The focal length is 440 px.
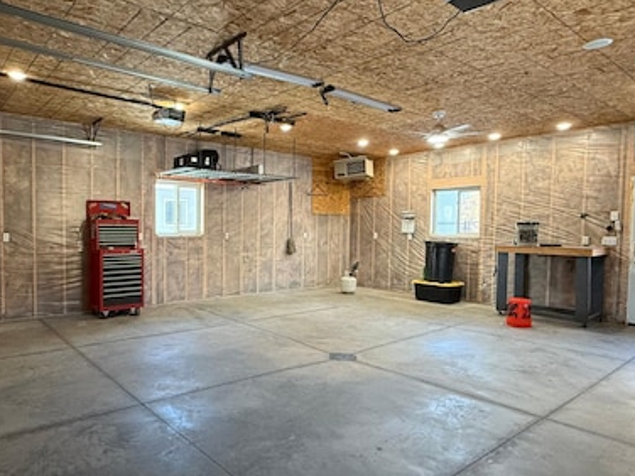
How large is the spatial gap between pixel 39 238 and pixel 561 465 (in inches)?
235

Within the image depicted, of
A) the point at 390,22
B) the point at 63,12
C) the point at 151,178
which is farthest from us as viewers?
the point at 151,178

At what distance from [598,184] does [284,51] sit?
550 centimetres

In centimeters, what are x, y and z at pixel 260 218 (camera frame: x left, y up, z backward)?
(118, 37, -851)

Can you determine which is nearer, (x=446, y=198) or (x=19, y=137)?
(x=19, y=137)

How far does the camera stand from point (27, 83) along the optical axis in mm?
4140

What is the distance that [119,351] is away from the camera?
4.21 meters

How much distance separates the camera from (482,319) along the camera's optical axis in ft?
22.5

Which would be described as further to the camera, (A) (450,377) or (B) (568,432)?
(A) (450,377)

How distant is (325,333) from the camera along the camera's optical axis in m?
5.49

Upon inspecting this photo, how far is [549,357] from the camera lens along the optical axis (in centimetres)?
497

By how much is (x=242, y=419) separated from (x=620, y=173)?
6.52 m

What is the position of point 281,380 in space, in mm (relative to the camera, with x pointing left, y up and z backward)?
(341, -1209, -3705)

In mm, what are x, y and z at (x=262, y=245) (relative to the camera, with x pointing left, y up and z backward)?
(1149, -154, -8548)

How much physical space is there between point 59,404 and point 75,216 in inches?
145

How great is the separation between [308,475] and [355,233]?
803 centimetres

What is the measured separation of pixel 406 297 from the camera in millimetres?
8649

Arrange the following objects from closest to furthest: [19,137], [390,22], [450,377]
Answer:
1. [390,22]
2. [450,377]
3. [19,137]

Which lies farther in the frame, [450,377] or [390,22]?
[450,377]

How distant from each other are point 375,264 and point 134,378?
6.88m

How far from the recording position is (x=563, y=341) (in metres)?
5.71

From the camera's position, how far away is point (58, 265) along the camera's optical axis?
5647 millimetres

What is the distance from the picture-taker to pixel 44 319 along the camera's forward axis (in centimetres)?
540
